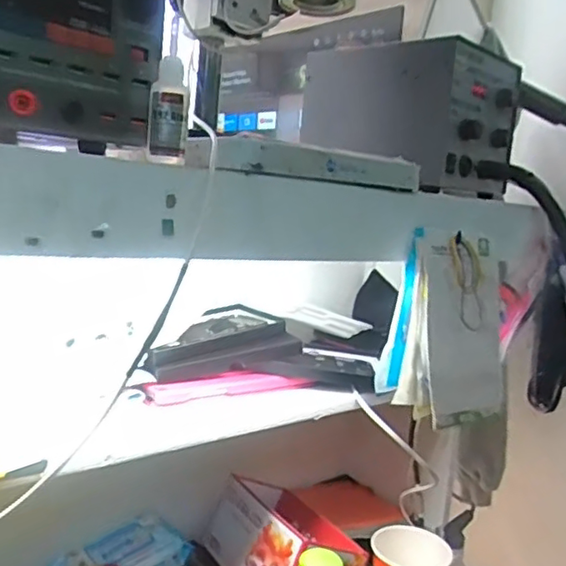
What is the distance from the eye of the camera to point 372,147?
745 millimetres

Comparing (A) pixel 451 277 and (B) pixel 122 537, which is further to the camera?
(B) pixel 122 537

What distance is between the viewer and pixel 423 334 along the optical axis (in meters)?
0.52

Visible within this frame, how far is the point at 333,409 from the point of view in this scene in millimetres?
686

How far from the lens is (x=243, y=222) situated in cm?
41.9

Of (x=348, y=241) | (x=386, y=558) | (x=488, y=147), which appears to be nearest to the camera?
(x=348, y=241)

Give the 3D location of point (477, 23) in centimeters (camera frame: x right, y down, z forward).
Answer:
(44.7, -59.7, 141.4)

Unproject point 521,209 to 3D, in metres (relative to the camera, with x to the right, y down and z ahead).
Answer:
(0.263, -0.081, 0.679)

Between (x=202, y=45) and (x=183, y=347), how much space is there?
1.047 feet

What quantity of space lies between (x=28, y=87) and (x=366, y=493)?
2.645 ft

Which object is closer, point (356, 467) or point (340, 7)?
point (340, 7)

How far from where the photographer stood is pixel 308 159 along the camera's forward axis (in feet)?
1.45

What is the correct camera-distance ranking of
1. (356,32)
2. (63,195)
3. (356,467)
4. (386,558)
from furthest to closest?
1. (356,32)
2. (356,467)
3. (386,558)
4. (63,195)

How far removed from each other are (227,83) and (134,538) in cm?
214.1

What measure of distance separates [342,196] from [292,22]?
1909 mm

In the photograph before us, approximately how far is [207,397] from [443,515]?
0.41m

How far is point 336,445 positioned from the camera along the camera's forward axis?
39.77 inches

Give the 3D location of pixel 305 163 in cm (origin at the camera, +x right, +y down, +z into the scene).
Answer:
(1.6, -8.6, 44.1)

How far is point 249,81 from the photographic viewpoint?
8.070ft

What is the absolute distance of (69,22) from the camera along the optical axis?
364 millimetres

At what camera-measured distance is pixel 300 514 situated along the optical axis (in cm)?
77.6

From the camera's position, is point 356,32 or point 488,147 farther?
point 356,32

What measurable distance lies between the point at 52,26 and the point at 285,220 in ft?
0.63
